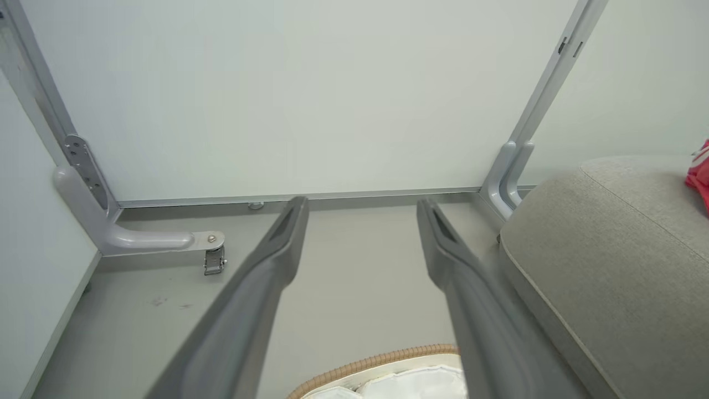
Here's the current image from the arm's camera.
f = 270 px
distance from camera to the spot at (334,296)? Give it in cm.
55.0
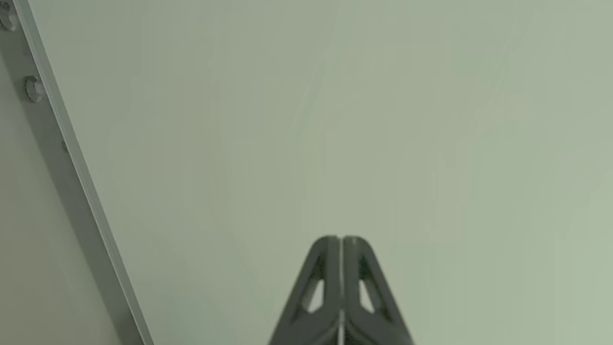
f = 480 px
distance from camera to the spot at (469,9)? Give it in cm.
54.3
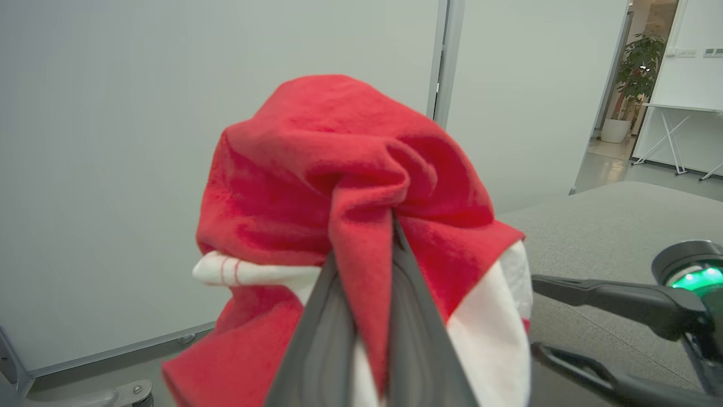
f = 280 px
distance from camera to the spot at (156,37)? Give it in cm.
42.3
